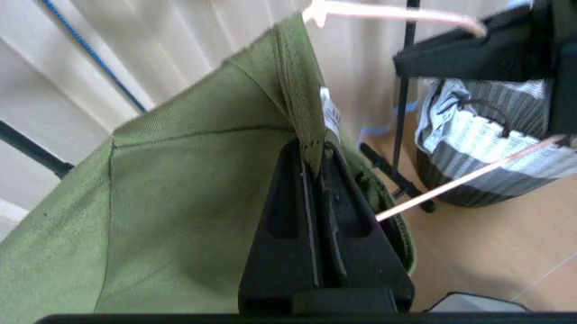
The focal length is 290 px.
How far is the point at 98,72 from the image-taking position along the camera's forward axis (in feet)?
1.968

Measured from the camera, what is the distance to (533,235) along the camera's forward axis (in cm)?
94.9

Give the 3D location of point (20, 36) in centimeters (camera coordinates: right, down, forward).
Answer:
(-48.6, -22.7, 53.9)

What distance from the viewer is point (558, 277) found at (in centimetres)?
87.7

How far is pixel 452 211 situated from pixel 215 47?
967 mm

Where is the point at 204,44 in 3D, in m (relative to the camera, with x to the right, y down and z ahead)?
(-0.188, -0.270, 0.684)

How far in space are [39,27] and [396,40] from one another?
3.071 ft

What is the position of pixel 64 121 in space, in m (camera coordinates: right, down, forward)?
(-0.504, -0.089, 0.668)

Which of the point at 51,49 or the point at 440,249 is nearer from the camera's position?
the point at 51,49

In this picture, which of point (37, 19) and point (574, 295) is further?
point (574, 295)

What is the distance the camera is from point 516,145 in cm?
74.9

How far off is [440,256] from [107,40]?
112.2 centimetres

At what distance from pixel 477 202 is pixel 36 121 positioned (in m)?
1.271

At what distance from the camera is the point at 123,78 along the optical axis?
0.631m

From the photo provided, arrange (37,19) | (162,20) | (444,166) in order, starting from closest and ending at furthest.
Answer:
(37,19)
(162,20)
(444,166)

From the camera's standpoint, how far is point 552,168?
28.82 inches

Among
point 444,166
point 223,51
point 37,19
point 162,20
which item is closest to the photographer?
point 37,19

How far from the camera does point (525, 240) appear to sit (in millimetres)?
947

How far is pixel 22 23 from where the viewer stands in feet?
1.696

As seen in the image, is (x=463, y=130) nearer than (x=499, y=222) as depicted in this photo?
Yes

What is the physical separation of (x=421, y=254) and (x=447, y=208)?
0.667ft

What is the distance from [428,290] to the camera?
942mm

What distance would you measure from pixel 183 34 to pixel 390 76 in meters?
0.757
